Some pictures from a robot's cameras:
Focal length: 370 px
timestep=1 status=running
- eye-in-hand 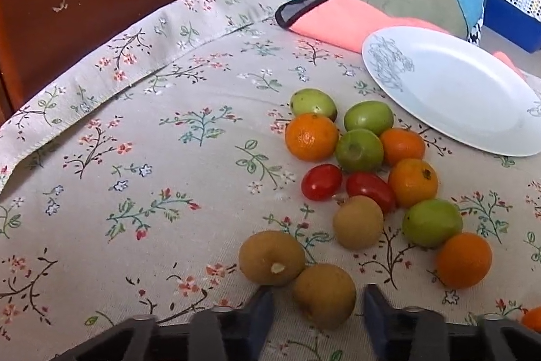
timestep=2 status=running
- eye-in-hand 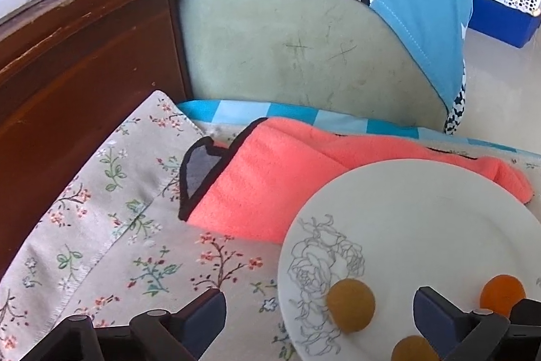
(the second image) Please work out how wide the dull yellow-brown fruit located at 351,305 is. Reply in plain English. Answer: Somewhere near 1.1 inches.
